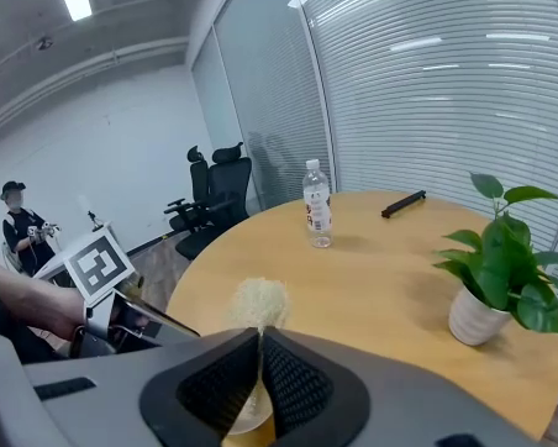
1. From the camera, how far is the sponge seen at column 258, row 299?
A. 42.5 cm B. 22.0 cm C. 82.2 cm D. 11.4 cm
D.
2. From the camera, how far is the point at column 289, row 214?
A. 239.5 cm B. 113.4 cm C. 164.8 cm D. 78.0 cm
D.
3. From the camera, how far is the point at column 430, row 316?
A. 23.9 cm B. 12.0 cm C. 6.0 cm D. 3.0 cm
A.
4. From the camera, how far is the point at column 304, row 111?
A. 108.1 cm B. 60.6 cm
A.
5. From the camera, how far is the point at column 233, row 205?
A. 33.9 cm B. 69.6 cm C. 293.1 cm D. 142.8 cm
D.
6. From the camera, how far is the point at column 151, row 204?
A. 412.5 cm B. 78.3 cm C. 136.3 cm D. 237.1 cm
D.
